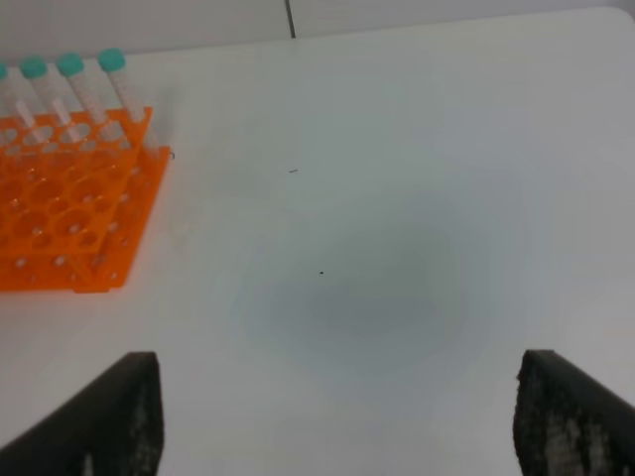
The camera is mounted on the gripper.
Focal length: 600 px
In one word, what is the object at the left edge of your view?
Rack
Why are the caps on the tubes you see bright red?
They aren't red; they're teal green.
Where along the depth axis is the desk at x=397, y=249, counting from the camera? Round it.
47 cm
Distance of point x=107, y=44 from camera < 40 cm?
No
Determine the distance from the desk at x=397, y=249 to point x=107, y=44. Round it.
46 cm
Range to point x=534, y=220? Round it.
47 cm
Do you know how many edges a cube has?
Twelve edges
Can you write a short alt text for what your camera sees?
An orange rack holding clear tubes with coloured caps sits at the left of a mostly bare, pale surface, with dark gripper tips in the lower corners.
